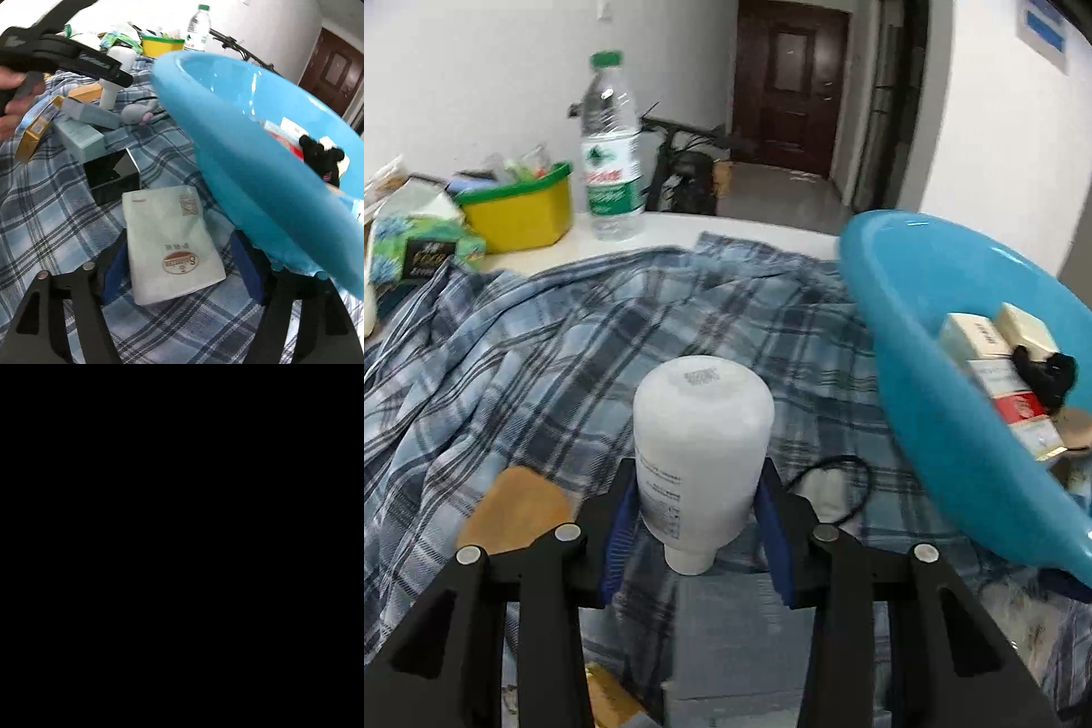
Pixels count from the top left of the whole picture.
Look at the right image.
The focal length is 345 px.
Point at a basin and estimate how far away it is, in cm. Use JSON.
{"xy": [948, 419], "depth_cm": 8.8}
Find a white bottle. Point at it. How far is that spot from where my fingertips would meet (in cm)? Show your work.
Where the fingertips would meet: at (694, 467), depth ~ 13.1 cm
White bottle: at (702, 443), depth ~ 8.1 cm
Forward = object depth - fingertip depth = 8.1 - 13.1 = -5.0 cm
Right of the fingertips ~ 0.2 cm
Down from the fingertips ~ -1.9 cm
Distance = sqrt(forward**2 + right**2 + down**2) = sqrt((-5.0)**2 + 0.2**2 + (-1.9)**2) = 5.4 cm
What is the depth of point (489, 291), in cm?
25.9
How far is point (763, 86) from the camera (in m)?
2.64
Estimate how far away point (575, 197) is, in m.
0.97
